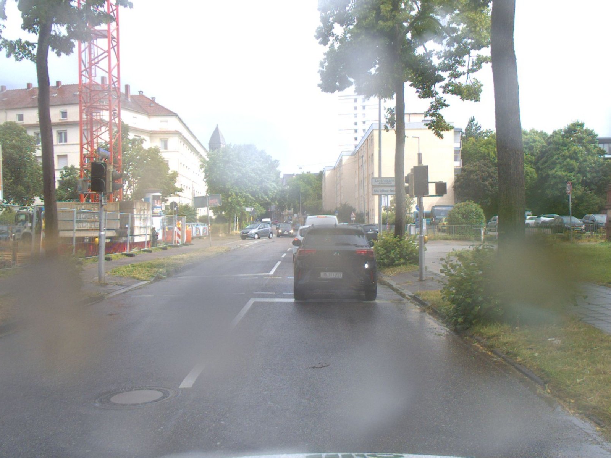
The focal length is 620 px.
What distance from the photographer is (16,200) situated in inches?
2060

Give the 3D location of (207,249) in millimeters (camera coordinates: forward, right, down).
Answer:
(36144, -5694, 1136)

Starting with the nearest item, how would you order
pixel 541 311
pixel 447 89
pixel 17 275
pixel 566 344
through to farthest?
pixel 566 344, pixel 541 311, pixel 17 275, pixel 447 89

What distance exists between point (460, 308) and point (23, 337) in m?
6.64

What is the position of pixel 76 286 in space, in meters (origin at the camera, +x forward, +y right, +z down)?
(13.41, -4.92, 1.19)

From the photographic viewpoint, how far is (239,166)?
76318 mm

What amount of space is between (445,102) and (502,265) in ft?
45.5

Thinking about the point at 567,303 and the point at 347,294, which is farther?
the point at 347,294

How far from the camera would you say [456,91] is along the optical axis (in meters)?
21.2

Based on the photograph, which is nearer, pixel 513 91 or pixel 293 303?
pixel 513 91

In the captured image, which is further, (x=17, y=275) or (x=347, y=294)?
(x=17, y=275)

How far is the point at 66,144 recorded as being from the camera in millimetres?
79658

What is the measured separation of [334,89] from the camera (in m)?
22.1

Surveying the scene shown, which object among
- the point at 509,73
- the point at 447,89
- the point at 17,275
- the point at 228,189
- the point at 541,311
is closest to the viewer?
the point at 541,311

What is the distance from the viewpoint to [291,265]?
40.8ft

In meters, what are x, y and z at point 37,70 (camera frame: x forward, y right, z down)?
(13.11, -5.64, -3.19)

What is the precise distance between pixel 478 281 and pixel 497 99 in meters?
2.65

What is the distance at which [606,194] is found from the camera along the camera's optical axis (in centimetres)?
3061

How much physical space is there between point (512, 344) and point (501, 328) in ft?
2.92

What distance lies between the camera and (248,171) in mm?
74549

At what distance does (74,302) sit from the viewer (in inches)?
496

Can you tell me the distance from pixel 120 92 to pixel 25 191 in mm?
16810

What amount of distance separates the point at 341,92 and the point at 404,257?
6815 mm
